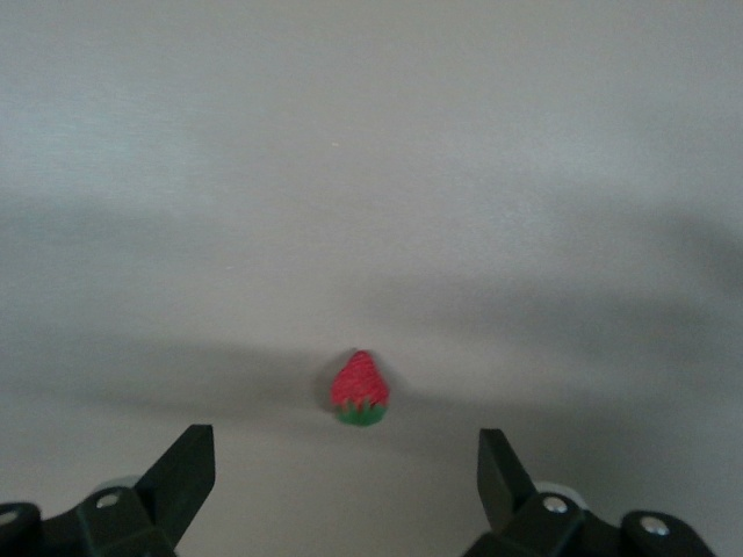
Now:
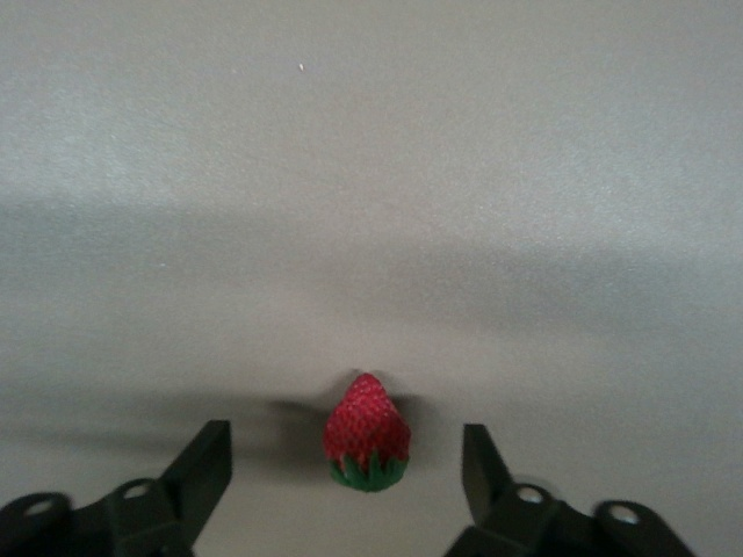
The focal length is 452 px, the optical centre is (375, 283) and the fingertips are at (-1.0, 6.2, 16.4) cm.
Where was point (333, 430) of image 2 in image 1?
[338, 385]
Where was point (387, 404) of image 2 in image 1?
[376, 371]
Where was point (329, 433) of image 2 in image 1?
[335, 386]
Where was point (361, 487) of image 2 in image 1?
[355, 423]
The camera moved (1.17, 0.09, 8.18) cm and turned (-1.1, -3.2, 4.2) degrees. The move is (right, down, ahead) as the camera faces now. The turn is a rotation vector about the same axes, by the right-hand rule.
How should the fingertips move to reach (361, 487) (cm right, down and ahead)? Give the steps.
Same point in image 1: (355, 423)
Lens distortion: small
Without the rotation = (355, 423) rotated by (1.1, 3.2, -4.2) degrees = (390, 414)
Disparity in y = 414 − 487 = -73 px
Pixels from centre = 414 − 283 = 131 px
Depth = (focal length × move down − pixels from centre × move ahead) ÷ disparity = (452 × 0.09 − 131 × 8.18) ÷ (-73) = (40.68 − 1071.58) ÷ (-73) = -1030.9 ÷ (-73) = 14.1 cm
Right of the camera = (x − centre x) × depth ÷ focal length = (361 − 375) × 14.1 ÷ 452 = -0.4 cm
Down from the camera = (y − centre y) × depth ÷ focal length = (487 − 283) × 14.1 ÷ 452 = 6.4 cm
From the fingertips = (right, down, depth) − fingertips = (-0.4, 6.4, 14.1) − (-1.0, 6.2, 16.4) = (0.6, 0.2, -2.3) cm
Would closing now pinch that exact spot? yes
